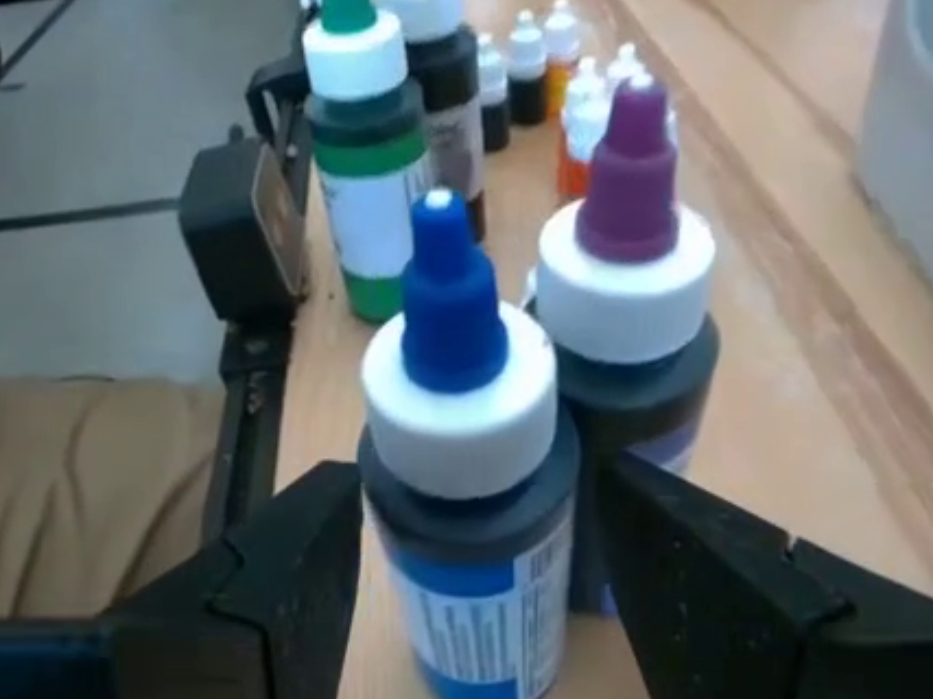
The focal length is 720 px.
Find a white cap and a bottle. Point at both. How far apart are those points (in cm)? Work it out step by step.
White cap: pixel (527, 38), depth ≈ 30.9 cm
Bottle: pixel (468, 440), depth ≈ 9.1 cm
Gap in the image plane ≈ 15.6 cm
Depth gap = 30.9 − 9.1 = 21.8 cm
Distance = √(gap in the image plane² + depth gap²) = √(15.6² + 21.8²) = 26.8 cm
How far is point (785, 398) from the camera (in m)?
0.205
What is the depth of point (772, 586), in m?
0.065
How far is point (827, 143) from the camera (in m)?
0.295
